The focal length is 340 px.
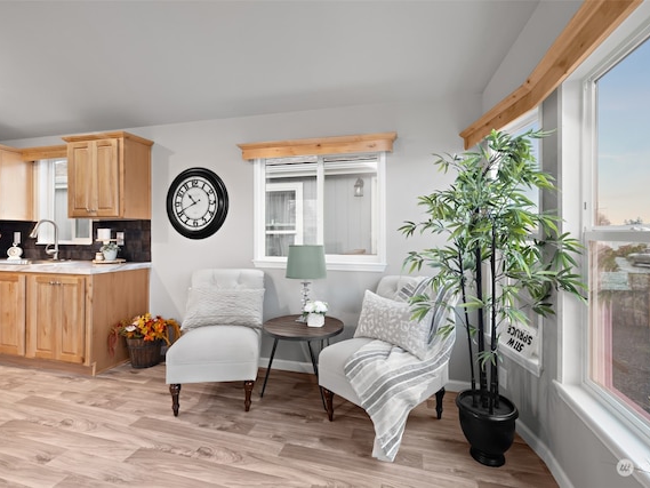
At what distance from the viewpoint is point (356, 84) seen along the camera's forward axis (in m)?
2.75

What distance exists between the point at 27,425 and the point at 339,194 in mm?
2858

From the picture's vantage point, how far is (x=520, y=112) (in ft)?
6.48

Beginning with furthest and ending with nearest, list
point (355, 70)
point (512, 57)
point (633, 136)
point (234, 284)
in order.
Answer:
point (234, 284)
point (355, 70)
point (512, 57)
point (633, 136)

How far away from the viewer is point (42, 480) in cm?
179

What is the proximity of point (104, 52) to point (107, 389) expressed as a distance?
274 centimetres

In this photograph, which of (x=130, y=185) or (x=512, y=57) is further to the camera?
(x=130, y=185)

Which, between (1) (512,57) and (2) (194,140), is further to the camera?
(2) (194,140)

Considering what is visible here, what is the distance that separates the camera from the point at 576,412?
152 centimetres

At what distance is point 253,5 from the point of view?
7.24 ft

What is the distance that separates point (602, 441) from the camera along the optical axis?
1.31 m

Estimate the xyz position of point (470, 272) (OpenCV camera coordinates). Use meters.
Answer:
(1.15, 0.23, 2.63)

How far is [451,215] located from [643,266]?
0.80 m

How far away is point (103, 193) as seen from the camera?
341cm

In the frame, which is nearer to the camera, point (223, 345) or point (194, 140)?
point (223, 345)

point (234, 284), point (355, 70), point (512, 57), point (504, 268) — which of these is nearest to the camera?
point (504, 268)

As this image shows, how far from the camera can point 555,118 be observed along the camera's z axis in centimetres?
175

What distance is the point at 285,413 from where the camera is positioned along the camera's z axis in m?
2.41

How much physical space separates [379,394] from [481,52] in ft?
7.73

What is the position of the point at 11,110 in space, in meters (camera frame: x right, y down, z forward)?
(-3.29, -1.41, 3.66)

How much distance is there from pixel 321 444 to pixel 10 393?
260 centimetres

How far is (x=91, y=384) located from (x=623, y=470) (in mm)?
3557

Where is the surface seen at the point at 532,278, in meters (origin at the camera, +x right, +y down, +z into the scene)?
(1.05, 0.17, 1.67)
